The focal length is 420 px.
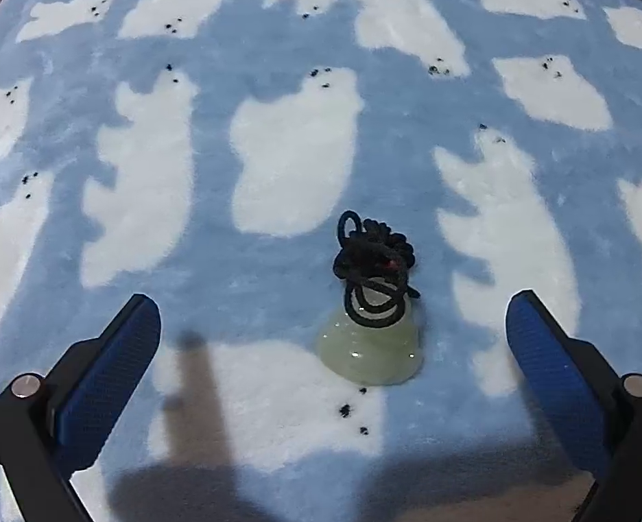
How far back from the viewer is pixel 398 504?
113 millimetres

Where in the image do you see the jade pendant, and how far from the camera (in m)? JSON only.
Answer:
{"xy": [371, 349], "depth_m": 0.125}

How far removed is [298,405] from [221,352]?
0.029 metres

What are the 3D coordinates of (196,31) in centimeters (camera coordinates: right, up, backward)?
(-6.4, 11.2, -18.3)

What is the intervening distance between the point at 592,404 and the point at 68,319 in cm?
15.7

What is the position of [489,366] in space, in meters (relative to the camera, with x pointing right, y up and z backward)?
(0.053, -0.036, -0.127)

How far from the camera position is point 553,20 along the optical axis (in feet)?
0.612

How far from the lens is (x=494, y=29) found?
0.598ft

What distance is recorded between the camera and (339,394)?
12.7 cm

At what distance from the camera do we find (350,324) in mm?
126

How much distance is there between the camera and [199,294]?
0.137m

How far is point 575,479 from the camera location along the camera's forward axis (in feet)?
0.360

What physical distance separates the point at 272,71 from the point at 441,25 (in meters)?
0.090

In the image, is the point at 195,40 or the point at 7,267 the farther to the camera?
the point at 195,40

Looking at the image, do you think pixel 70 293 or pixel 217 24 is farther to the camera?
pixel 217 24

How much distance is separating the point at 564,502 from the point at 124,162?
0.672 ft

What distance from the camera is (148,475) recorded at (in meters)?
0.116

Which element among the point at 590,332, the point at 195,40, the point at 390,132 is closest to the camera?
the point at 590,332
